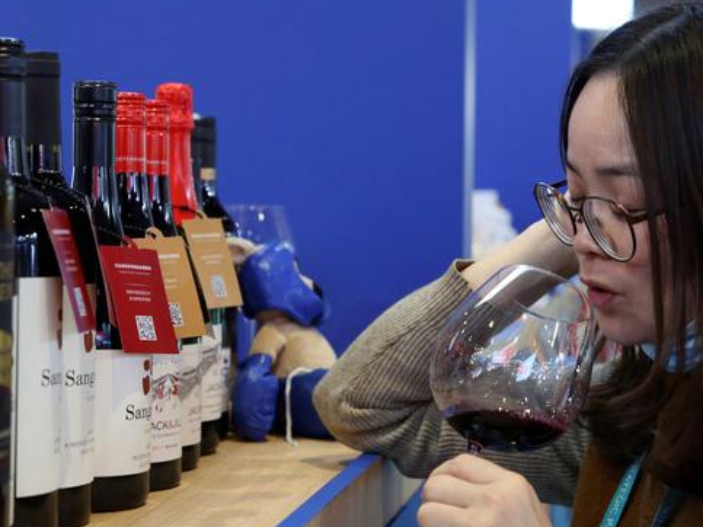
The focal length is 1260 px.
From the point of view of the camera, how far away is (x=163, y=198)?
1.37 meters

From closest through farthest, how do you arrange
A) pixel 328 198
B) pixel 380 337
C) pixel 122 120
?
pixel 122 120 < pixel 380 337 < pixel 328 198

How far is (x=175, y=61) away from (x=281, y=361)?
2.25 ft

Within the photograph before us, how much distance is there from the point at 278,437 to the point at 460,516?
0.59 m

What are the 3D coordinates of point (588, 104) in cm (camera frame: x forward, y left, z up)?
(123, -23, 16)

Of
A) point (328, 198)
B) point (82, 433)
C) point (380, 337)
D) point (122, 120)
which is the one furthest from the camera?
point (328, 198)

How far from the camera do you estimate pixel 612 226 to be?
3.90 feet

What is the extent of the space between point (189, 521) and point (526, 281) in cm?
40

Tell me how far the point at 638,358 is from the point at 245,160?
0.88 meters

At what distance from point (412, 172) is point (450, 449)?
24.5 inches

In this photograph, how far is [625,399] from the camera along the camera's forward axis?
1411 millimetres

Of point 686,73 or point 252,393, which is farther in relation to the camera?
point 252,393

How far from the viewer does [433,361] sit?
3.90 ft

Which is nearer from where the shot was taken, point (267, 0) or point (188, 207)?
point (188, 207)

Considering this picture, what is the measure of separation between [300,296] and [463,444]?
12.3 inches

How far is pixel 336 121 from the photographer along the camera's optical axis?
6.84ft

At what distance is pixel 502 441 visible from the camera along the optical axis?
3.93ft

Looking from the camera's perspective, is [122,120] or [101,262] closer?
[101,262]

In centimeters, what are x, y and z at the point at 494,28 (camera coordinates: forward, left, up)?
(657, -75, 123)

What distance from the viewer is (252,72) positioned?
83.8 inches

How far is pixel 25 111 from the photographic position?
1.07 metres

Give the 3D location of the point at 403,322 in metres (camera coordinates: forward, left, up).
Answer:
(1.56, -0.06, -0.07)

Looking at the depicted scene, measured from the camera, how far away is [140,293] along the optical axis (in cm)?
111
